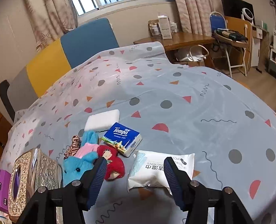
the white sponge seen at <103, 119> / the patterned sheet seen at <178, 106> distance (cm): 20.3
camera range gap the blue tissue pack seen at <123, 138> over the blue plush seen at <80, 164> (cm): 5.0
the headboard seen at <67, 52> ↔ the red plush seen at <113, 163> distance (cm): 89.4
distance from camera to the brown scrunchie seen at <73, 144> (cm): 26.4
point <116, 206> depth from viewpoint (cm): 16.8
more remote of the headboard seen at <67, 52> and the patterned sheet seen at <178, 106>: headboard
the wooden desk seen at <179, 39> range from camera (cm): 77.6
lens-to-red plush seen at <113, 163> distance (cm): 19.6
